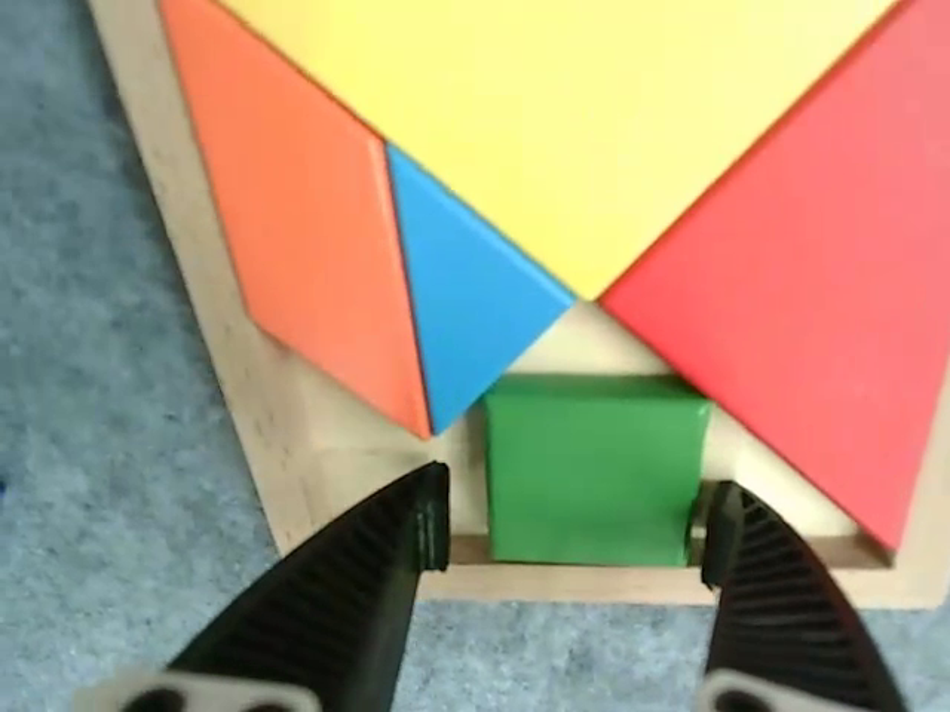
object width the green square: 35 millimeters
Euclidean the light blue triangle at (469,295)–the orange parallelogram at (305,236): 24 millimeters
